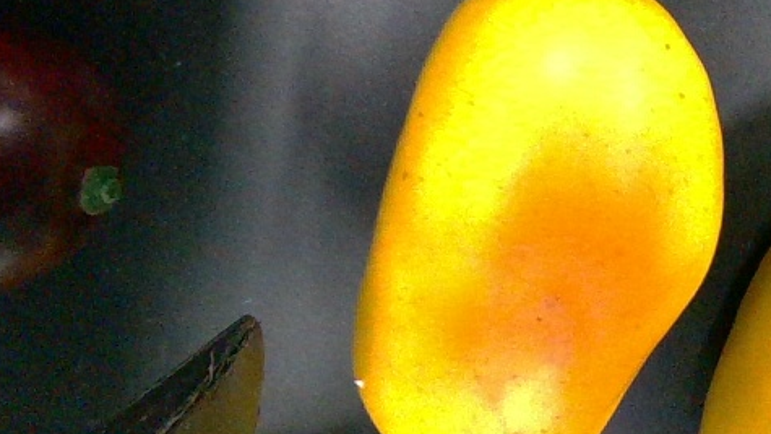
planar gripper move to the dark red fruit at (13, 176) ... left 0.087 meters, up 0.018 meters
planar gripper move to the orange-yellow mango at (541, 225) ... right 0.003 meters, up 0.012 meters
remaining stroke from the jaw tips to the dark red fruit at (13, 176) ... 0.021 meters
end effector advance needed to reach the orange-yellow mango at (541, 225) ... 0.015 meters
